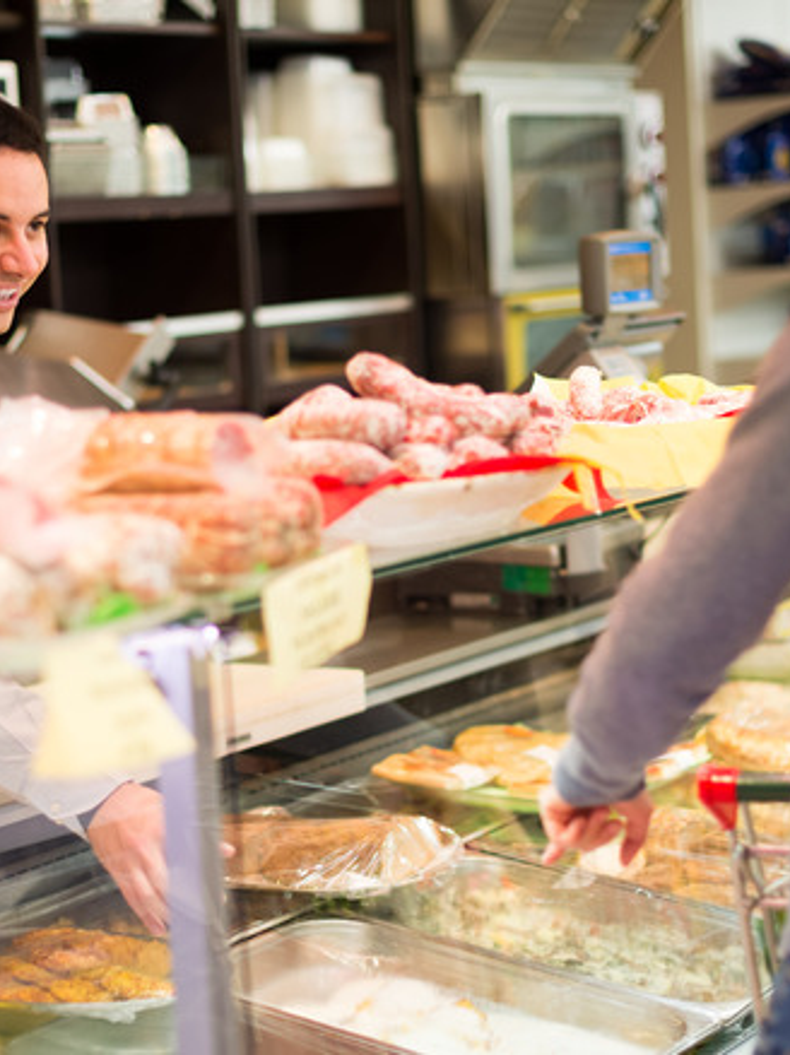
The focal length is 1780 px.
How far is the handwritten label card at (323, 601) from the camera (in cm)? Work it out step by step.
Edge pixels: (364, 546), (276, 672)
Physical size ≈ 11.2 cm
Size in pixels = √((364 - 276)² + (672 - 546)²) = 154 px
Depth = focal length · physical size / size in pixels = 1780 · 11.2 / 154 = 129.5 cm
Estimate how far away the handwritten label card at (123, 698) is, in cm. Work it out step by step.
Edge pixels: (36, 742), (194, 742)
Physical size ≈ 10.0 cm
Size in pixels = 194 - 36 = 158 px
Depth = focal length · physical size / size in pixels = 1780 · 10.0 / 158 = 112.7 cm
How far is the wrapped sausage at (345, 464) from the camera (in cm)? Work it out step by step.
Edge pixels: (285, 451), (393, 463)
Physical size ≈ 9.8 cm
Size in pixels = √((393 - 285)² + (463 - 451)²) = 109 px
Depth = focal length · physical size / size in pixels = 1780 · 9.8 / 109 = 160.0 cm
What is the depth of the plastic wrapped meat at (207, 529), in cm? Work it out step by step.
Edge pixels: (77, 509), (313, 487)
Physical size ≈ 17.1 cm
Size in pixels = √((313 - 77)² + (509 - 487)²) = 237 px
Depth = focal length · physical size / size in pixels = 1780 · 17.1 / 237 = 128.4 cm
